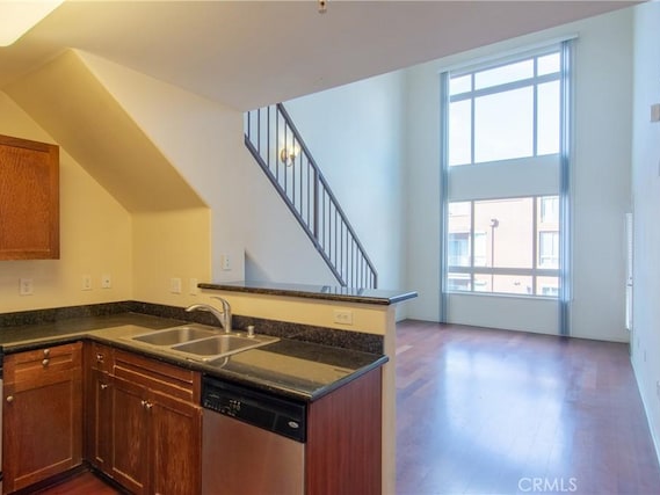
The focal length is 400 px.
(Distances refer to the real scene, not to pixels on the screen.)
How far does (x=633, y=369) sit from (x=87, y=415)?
223 inches

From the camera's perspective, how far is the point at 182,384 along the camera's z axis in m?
2.01

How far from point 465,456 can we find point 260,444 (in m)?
1.80

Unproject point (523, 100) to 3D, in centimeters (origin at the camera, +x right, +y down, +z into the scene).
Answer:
(343, -261, 702)

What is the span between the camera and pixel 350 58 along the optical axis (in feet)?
7.44

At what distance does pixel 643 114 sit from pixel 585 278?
3036 millimetres

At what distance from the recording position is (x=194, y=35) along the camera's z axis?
6.65 ft

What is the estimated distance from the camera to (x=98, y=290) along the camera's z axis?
3224mm

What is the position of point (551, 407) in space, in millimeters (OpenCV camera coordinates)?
(2031, 1467, 3631)

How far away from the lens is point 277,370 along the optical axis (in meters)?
1.82

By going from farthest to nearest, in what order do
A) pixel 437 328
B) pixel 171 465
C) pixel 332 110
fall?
pixel 437 328 → pixel 332 110 → pixel 171 465

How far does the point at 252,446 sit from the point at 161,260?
194cm

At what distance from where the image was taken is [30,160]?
8.48 ft

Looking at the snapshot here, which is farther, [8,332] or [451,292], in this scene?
[451,292]

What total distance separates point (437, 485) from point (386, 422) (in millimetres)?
787

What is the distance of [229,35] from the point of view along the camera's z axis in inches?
79.5

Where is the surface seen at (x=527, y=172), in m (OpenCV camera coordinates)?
(3.45, -1.32, 6.92)

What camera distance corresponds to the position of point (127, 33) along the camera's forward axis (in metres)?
2.01

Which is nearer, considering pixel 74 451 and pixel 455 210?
pixel 74 451

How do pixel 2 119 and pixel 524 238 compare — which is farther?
pixel 524 238

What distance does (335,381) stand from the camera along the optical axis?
167 centimetres

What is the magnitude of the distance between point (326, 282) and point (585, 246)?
4631 millimetres

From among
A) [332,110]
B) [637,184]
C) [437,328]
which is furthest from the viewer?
[437,328]
